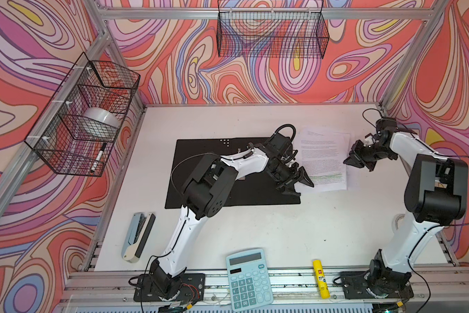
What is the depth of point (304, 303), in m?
0.72
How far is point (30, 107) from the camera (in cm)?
65.6
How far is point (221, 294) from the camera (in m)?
0.74
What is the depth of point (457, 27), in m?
0.84
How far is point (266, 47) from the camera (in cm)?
106.5
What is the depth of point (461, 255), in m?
0.82
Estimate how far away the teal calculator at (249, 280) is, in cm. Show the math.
Opposite edges: (229, 283), (269, 276)
True size ≈ 11.9 cm
Apparent size = √((269 - 229)² + (283 - 276)²) = 41 px
Focal length ≈ 250 px
Depth = focal length × true size / apparent size = 250 × 11.9 / 41 = 72.6 cm
